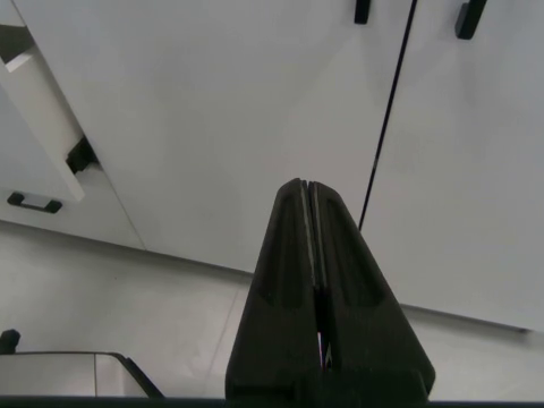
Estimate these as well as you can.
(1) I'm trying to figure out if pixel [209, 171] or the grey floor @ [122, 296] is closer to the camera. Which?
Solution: That's pixel [209, 171].
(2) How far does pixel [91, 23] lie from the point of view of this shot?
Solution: It's roughly 0.388 m from the lens.
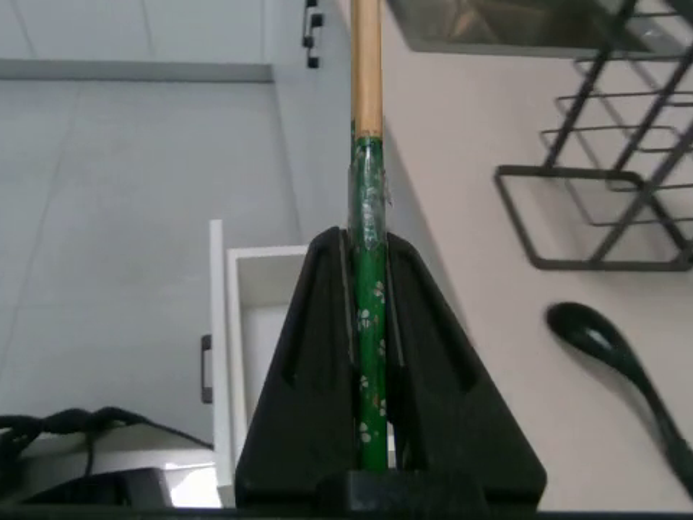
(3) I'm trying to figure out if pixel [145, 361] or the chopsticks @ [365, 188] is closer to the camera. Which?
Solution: That's the chopsticks @ [365, 188].
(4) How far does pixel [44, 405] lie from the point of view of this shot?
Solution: It's roughly 1.034 m from the lens.
